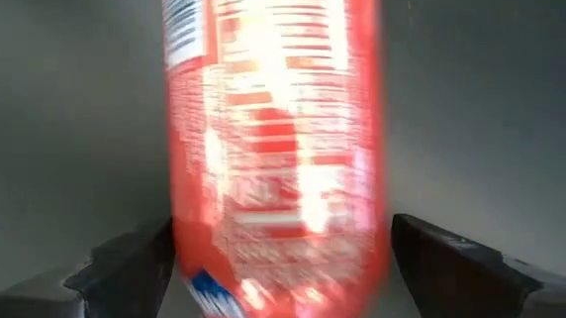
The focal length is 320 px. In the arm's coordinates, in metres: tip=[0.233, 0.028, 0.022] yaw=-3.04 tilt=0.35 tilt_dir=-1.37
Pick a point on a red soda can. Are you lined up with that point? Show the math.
Red soda can: at (274, 120)
Spot straight below the gripper: (285, 228)
Offset right in the picture: about -0.004 m
Offset up in the picture: about 0.032 m
Picture right, in the arm's axes = (cos(yaw), sin(yaw)) = (cos(-3.04), sin(-3.04)) = (-0.995, -0.101)
Picture up, in the arm's axes = (-sin(yaw), cos(yaw)) = (0.101, -0.995)
Move = offset right * picture right + offset up * picture up = -0.004 * (-0.995, -0.101) + 0.032 * (0.101, -0.995) = (0.007, -0.031) m
Goal = tip + move = (0.233, 0.028) + (0.007, -0.031) = (0.240, -0.003) m
Length of the move = sqrt(0.007^2 + (-0.031)^2) = 0.032 m
Lined up (within 0.02 m)? 0.032 >= 0.02, so no
